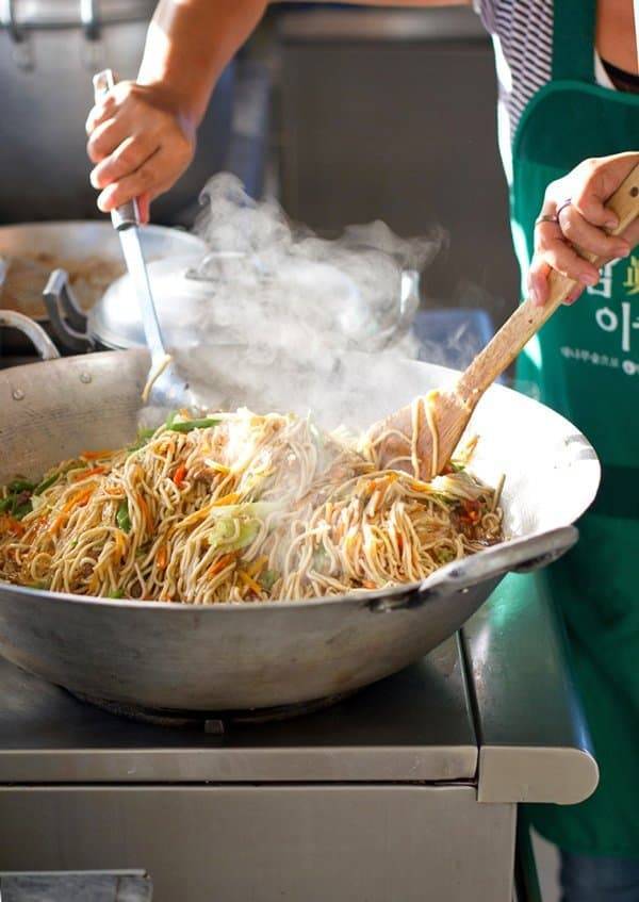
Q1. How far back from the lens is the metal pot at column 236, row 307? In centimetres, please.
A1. about 185.4 centimetres

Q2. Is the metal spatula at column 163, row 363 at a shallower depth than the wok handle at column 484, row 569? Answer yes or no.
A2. no

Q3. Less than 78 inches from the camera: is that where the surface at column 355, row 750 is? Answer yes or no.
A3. yes

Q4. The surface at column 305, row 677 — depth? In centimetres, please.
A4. about 137.4 centimetres

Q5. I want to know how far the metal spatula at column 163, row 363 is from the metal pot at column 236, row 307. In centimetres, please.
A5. about 18.4 centimetres

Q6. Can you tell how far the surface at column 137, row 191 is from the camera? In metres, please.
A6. about 1.801 metres

